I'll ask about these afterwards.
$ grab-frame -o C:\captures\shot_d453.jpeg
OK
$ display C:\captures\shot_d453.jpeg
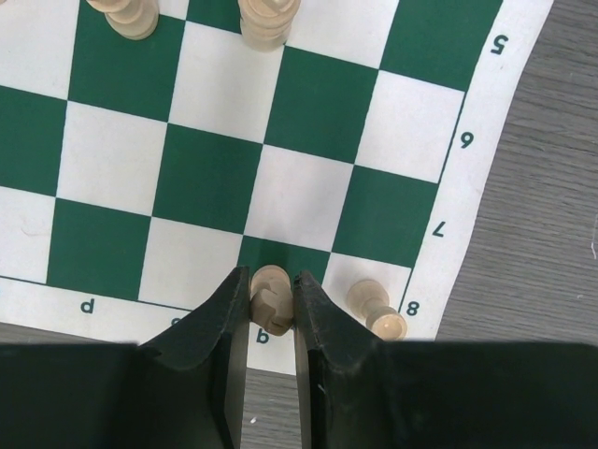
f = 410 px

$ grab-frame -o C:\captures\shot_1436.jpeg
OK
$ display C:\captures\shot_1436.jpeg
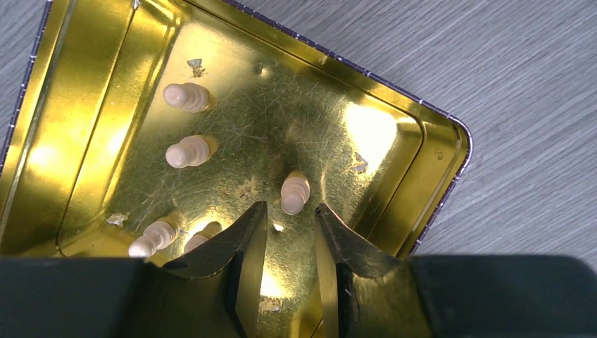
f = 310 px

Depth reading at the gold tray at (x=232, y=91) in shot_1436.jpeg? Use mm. 164mm
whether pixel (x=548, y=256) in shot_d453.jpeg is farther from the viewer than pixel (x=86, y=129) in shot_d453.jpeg yes
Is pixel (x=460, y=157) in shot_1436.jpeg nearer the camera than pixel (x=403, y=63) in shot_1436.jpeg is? yes
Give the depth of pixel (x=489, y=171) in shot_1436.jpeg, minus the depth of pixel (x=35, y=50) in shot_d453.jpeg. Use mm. 30mm
